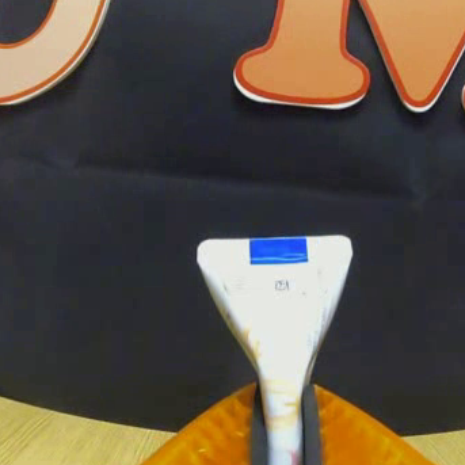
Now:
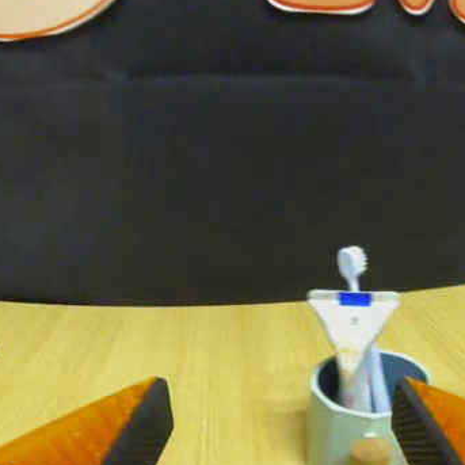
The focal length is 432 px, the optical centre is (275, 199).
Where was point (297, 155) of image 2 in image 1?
hidden
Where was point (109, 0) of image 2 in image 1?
[65, 72]
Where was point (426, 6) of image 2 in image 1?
[431, 100]
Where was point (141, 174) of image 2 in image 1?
[78, 277]
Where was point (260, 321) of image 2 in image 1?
hidden
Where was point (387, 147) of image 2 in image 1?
[372, 276]
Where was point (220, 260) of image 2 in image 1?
[158, 388]
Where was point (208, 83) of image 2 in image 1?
[160, 181]
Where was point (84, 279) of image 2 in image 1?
[12, 378]
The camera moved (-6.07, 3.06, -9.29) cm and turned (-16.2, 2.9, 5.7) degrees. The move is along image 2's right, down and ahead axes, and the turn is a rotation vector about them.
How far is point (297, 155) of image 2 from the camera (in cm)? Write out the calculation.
Match in image 1: hidden, so can't triangulate
Estimated depth: about 51.0 cm
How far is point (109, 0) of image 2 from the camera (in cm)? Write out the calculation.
Match in image 1: (65, 72)
Lens distortion: too large to triangulate
Estimated depth: about 42.5 cm
